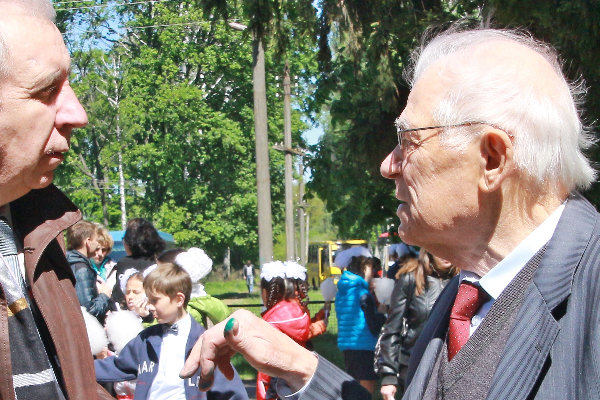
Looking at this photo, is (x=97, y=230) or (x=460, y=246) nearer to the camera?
(x=460, y=246)

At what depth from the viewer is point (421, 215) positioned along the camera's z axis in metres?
2.14

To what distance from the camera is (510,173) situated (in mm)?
2002

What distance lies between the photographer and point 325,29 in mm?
12200

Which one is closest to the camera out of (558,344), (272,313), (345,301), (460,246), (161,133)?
(558,344)

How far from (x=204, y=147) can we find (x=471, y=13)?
125 feet

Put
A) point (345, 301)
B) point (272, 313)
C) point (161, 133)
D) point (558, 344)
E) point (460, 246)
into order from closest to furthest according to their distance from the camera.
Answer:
point (558, 344) → point (460, 246) → point (272, 313) → point (345, 301) → point (161, 133)

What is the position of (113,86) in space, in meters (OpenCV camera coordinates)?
(-8.49, -5.17, 48.78)

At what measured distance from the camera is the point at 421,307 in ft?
25.5

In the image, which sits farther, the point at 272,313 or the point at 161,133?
the point at 161,133

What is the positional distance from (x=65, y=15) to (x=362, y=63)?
37938 millimetres

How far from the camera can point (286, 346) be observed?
2198 millimetres

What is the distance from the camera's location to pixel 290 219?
3721 centimetres

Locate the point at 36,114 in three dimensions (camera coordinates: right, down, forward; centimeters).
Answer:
(-47, -15, 190)

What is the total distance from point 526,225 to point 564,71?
25.7 feet

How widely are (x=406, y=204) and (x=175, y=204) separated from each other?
47149 mm

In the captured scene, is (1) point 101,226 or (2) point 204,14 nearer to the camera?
(1) point 101,226

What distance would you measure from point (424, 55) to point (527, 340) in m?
0.70

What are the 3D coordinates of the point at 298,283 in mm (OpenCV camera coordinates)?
(-14, 611, 7851)

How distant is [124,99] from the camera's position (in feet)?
156

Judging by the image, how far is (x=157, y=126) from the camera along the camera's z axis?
1893 inches

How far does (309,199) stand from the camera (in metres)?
41.3

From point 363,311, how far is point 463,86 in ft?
25.8
